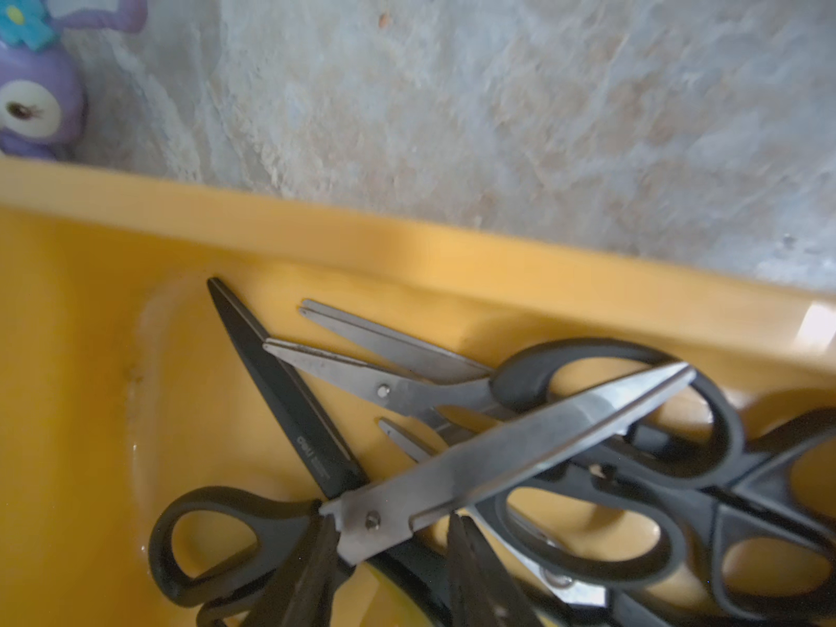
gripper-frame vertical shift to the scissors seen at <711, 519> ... Up: 1.3 centimeters.
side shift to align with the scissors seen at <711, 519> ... Right: 7.4 centimeters.
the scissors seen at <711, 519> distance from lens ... 8.2 centimeters.
